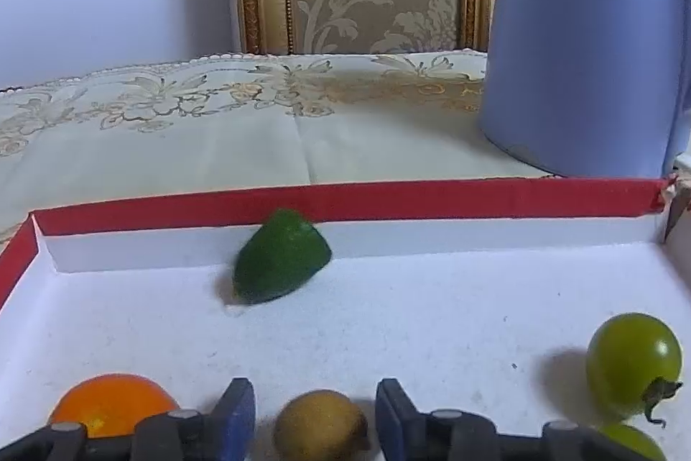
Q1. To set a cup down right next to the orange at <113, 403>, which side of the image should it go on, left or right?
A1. left

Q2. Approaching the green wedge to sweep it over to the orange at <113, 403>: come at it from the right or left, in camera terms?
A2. right

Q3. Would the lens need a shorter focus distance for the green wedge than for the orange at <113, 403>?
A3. no

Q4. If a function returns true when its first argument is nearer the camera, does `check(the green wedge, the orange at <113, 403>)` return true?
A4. no

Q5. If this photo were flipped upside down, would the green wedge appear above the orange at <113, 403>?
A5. no

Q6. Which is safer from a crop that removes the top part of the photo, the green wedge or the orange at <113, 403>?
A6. the orange

